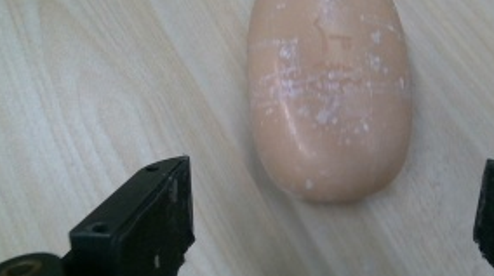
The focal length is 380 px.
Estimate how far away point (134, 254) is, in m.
0.067
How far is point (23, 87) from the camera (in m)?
0.149
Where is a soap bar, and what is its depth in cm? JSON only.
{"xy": [329, 75], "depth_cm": 12.5}
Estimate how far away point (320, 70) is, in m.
0.125
